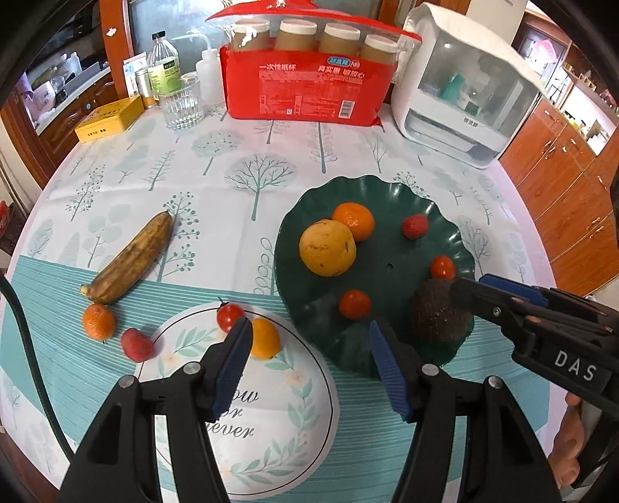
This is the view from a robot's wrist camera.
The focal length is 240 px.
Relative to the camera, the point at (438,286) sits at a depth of 0.20 metres.
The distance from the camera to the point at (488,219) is 0.33 metres.
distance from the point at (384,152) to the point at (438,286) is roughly 0.27 metres
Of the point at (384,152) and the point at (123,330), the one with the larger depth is the point at (384,152).
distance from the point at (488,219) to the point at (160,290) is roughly 0.50 metres
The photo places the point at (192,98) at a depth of 0.32 metres.
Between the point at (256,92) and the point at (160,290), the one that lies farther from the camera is the point at (256,92).
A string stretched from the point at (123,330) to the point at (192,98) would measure 0.40 metres.
